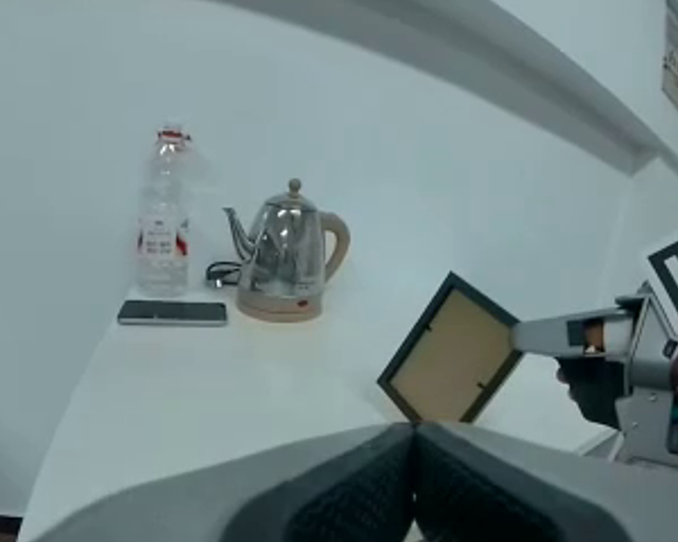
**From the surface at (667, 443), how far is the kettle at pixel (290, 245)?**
561 millimetres

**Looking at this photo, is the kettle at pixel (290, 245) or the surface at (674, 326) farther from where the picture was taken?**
The kettle at pixel (290, 245)

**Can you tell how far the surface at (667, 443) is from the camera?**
139 millimetres

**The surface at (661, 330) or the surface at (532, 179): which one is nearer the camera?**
The surface at (661, 330)

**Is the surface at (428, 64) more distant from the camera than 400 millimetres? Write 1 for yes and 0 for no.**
1

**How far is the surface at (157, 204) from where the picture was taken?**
582 millimetres

